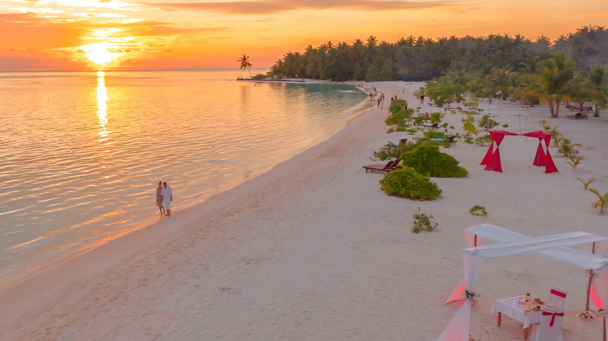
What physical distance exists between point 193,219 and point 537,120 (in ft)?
130

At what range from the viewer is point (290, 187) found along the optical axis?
67.7 feet

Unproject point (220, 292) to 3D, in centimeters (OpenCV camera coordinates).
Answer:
(-185, 268, 1026)

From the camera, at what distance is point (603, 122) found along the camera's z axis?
4540cm

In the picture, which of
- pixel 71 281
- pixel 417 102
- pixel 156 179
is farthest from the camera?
pixel 417 102

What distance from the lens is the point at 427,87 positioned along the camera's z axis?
7958cm

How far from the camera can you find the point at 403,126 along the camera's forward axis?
38358 mm

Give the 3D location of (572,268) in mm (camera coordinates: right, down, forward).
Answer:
(6163, 2261, 11854)

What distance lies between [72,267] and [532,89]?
4993cm

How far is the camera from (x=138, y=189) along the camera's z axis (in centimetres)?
2080

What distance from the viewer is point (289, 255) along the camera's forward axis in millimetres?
12386

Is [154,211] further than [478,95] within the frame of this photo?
No

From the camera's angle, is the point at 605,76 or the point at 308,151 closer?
the point at 308,151

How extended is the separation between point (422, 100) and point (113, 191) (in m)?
55.8

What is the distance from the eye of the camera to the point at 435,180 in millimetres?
21136

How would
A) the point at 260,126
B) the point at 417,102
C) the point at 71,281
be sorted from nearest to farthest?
the point at 71,281 < the point at 260,126 < the point at 417,102

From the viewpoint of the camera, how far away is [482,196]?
18.6 meters

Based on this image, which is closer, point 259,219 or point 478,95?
point 259,219

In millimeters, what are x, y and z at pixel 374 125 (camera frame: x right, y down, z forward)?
(6274, -4136, 44268)

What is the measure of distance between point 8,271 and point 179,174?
12459 mm

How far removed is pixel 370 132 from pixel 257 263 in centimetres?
2855

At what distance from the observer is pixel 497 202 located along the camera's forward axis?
17.6 metres

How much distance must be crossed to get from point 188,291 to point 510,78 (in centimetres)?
7298
